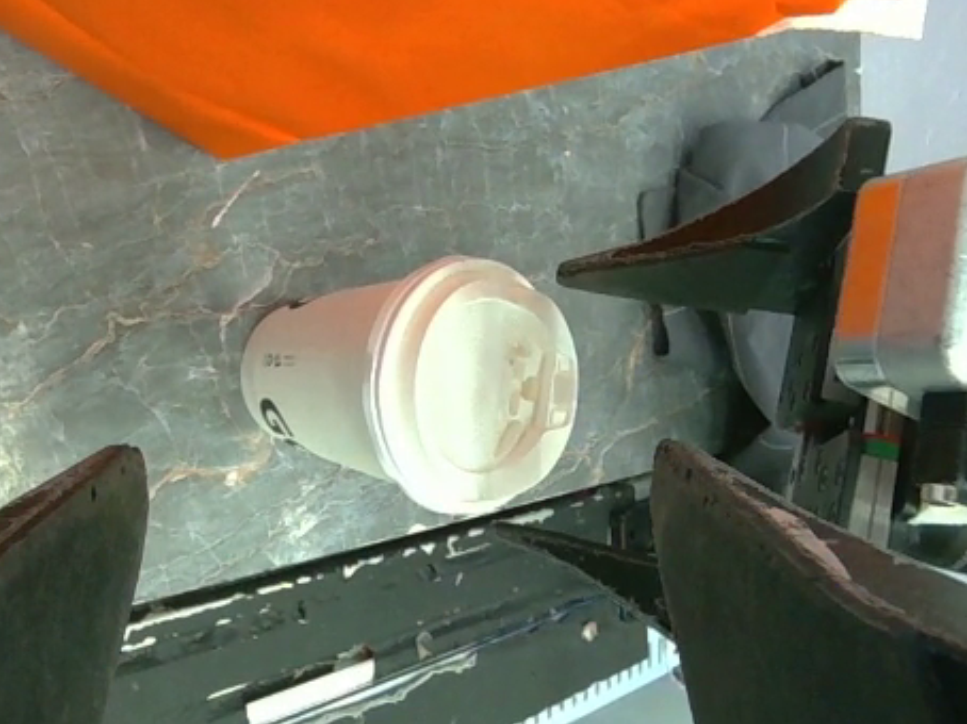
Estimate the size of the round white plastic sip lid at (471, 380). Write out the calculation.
True size ≈ 8.6 cm
Edge pixels: (471, 258), (471, 512)
Apparent size = 512 − 258 = 254 px
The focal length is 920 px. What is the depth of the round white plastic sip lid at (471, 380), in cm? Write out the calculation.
Distance from the camera = focal length × true size ÷ apparent size = 920 × 8.6 ÷ 254 = 31.1 cm
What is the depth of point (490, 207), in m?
0.481
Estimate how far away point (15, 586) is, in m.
0.100
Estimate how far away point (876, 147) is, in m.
0.218
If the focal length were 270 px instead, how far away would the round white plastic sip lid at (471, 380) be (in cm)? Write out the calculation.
Distance from the camera = focal length × true size ÷ apparent size = 270 × 8.6 ÷ 254 = 9.1 cm
